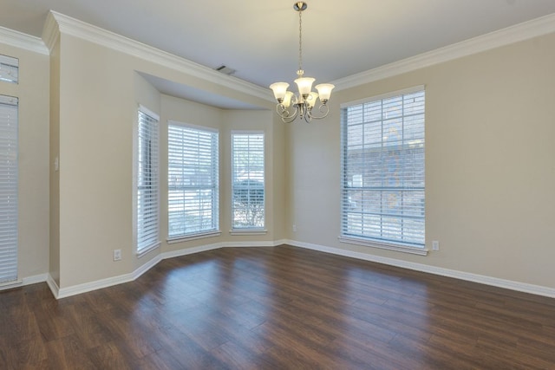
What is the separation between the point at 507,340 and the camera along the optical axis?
7.00ft

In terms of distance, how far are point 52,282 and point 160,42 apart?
313 cm

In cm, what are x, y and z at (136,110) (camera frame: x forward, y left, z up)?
(355, 182, 97)

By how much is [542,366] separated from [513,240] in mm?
1706

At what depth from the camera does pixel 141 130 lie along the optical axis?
383cm

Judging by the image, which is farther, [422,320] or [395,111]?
[395,111]

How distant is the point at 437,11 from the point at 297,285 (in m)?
3.33

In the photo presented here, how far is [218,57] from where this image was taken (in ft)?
12.4

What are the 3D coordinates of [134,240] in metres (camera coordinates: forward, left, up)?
(3.53, 1.83, -0.71)

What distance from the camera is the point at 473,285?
3.27 metres

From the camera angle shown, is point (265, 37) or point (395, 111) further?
point (395, 111)

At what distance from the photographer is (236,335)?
2.21m

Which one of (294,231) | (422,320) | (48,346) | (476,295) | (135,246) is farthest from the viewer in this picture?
(294,231)

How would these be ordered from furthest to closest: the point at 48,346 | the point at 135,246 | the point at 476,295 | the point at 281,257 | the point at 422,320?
the point at 281,257 → the point at 135,246 → the point at 476,295 → the point at 422,320 → the point at 48,346

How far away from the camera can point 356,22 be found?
2.95 meters

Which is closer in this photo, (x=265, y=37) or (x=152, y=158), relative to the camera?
(x=265, y=37)

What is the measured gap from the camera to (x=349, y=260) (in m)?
4.38

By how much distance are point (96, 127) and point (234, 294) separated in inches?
96.9

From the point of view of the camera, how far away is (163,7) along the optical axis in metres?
2.72

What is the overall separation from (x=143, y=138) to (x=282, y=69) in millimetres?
2258

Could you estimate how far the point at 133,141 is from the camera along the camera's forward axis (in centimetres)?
347

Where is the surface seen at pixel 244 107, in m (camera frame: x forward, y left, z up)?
(5.15, 0.63, 1.45)

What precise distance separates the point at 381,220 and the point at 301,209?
1578 mm
